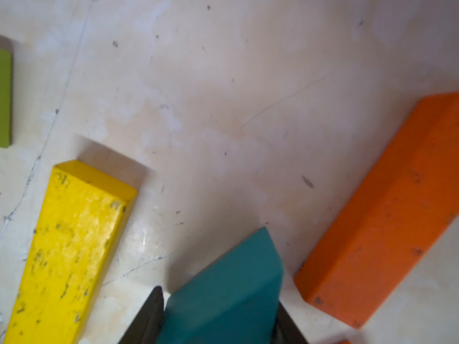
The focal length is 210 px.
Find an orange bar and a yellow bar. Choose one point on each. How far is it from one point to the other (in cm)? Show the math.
Orange bar: pixel (399, 208), depth ≈ 8.0 cm
Yellow bar: pixel (70, 259), depth ≈ 8.4 cm
Difference across the image ≈ 13.2 cm
Depth difference = 8.4 − 8.0 = 0.4 cm
Straight-line distance = √(difference across the image² + depth difference²) = √(13.2² + 0.4²) = 13.2 cm
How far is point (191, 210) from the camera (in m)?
0.09
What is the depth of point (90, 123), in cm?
8.6
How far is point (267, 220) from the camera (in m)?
0.10
